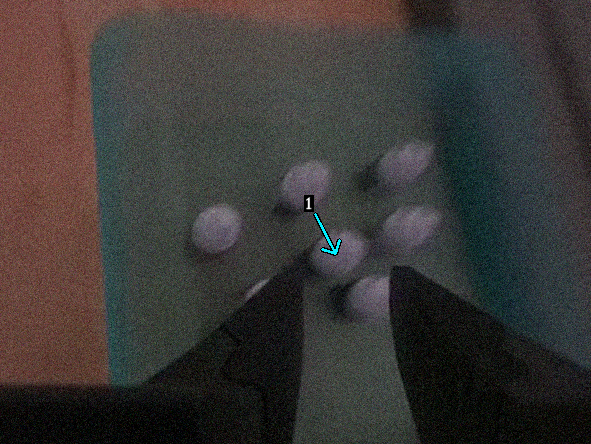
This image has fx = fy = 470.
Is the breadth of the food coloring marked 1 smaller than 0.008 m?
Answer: No
